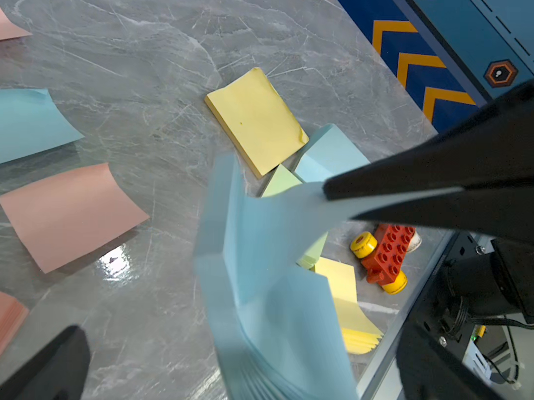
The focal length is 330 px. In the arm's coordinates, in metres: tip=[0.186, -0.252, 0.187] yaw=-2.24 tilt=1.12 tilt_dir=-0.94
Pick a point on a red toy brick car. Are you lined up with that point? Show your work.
Red toy brick car: at (386, 253)
Going straight down, the gripper lands at: (245, 342)
Error right in the picture ≈ 0.248 m
Error up in the picture ≈ 0.102 m
Picture right, in the arm's axes = (cos(yaw), sin(yaw)) = (cos(-2.24), sin(-2.24)) = (-0.620, -0.784)
Picture up, in the arm's axes = (-sin(yaw), cos(yaw)) = (0.784, -0.620)
Move = error right · picture right + error up · picture up = 0.248 · (-0.620, -0.784) + 0.102 · (0.784, -0.620) = (-0.074, -0.258) m
New position = tip + move = (0.186, -0.252) + (-0.074, -0.258) = (0.112, -0.510) m
Length of the move = √((-0.074)² + (-0.258)²) = 0.268 m
Lined up (within 0.02 m)? 0.268 ≥ 0.02, so no
